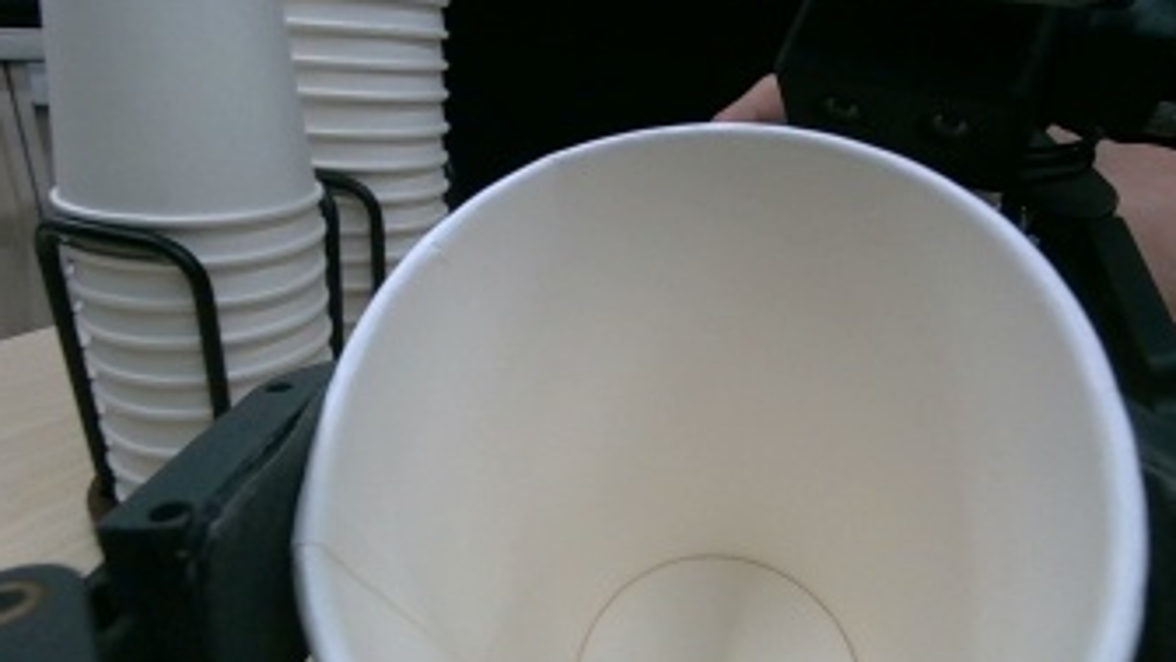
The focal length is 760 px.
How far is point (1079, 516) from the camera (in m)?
0.068
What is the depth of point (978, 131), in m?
0.137
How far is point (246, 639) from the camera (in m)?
0.069
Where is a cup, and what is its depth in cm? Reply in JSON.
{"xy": [708, 450], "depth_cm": 12.9}
